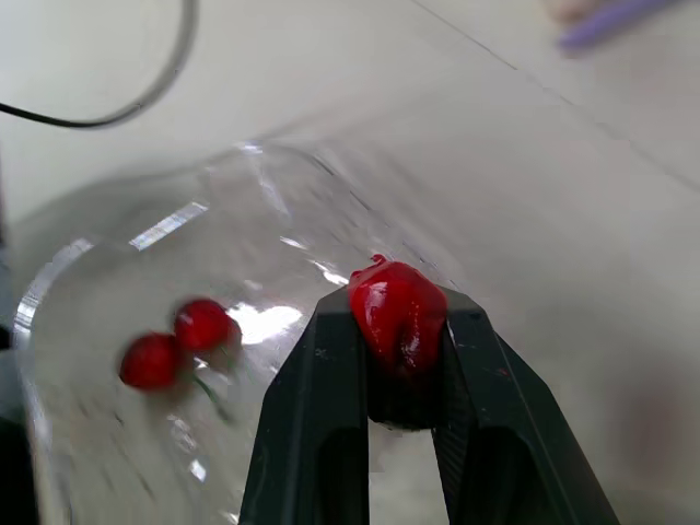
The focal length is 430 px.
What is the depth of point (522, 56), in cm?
32.6
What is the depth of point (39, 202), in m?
0.337
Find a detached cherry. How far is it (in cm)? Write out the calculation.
Location: (151, 361)
Edge pixels: (143, 389), (159, 333)
Size in pixels = sqrt((159 - 143)^2 + (389 - 333)^2) = 58 px
Physical size: about 2.9 cm
Depth = focal length * physical size / size in pixels = 430 * 2.9 / 58 = 21.5 cm
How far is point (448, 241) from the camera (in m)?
0.250
